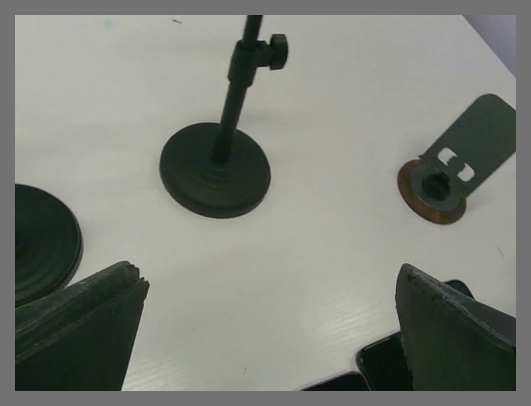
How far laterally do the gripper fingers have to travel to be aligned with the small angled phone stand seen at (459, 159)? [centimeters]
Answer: right: 19.4
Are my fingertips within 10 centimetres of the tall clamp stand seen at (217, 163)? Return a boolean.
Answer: False
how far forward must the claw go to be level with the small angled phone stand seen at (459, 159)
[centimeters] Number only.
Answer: 26.2
